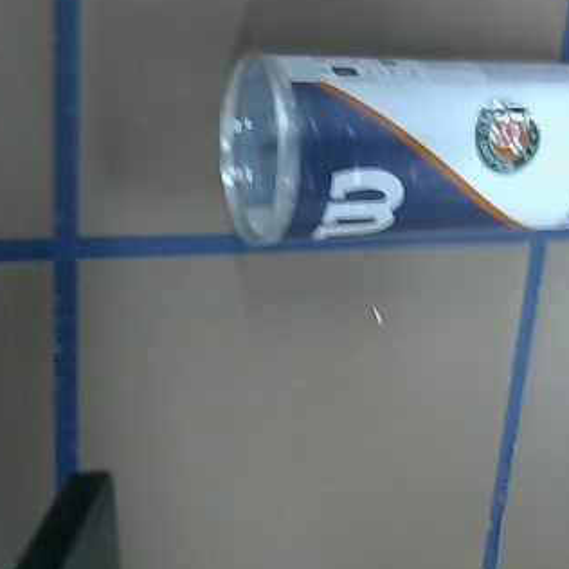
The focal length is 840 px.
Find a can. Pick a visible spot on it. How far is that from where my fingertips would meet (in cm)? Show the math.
Where the fingertips would meet: at (367, 491), depth ≈ 15.9 cm
Can: at (337, 146), depth ≈ 30.4 cm
Ahead = object depth - fingertip depth = 30.4 - 15.9 = 14.5 cm
Right of the fingertips ≈ 0.0 cm
Down from the fingertips ≈ -8.9 cm
Straight-line distance = √(ahead² + right² + down²) = √(14.5² + 0.0² + (-8.9)²) = 17.0 cm
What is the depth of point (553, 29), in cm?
40.8
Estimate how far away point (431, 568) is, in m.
0.476
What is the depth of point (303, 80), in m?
0.307
